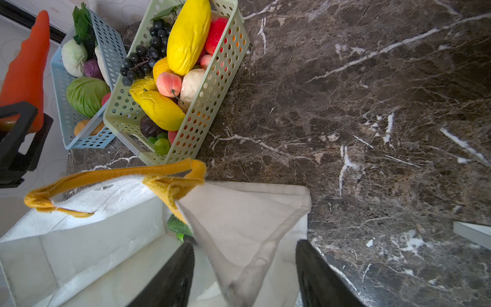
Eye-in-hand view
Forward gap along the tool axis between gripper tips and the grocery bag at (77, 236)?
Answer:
9.2 centimeters
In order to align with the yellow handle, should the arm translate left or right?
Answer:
Left
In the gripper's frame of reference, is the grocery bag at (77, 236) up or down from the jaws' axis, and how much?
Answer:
Down: 10.2 centimeters
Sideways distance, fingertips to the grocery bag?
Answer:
Left: 21.4 centimeters
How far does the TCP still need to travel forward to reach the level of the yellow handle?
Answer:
3.2 centimeters
